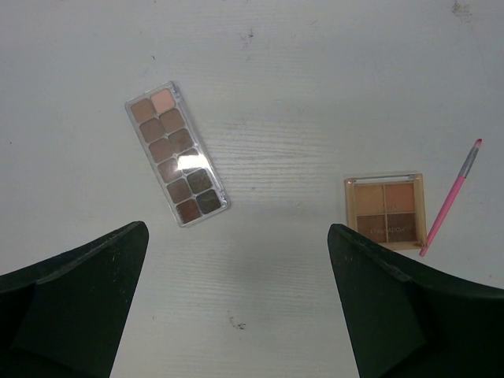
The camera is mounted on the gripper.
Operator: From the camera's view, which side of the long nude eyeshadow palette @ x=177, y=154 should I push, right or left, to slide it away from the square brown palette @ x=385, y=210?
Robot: right
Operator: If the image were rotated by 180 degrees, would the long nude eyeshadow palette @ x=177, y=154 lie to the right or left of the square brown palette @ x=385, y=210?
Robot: right
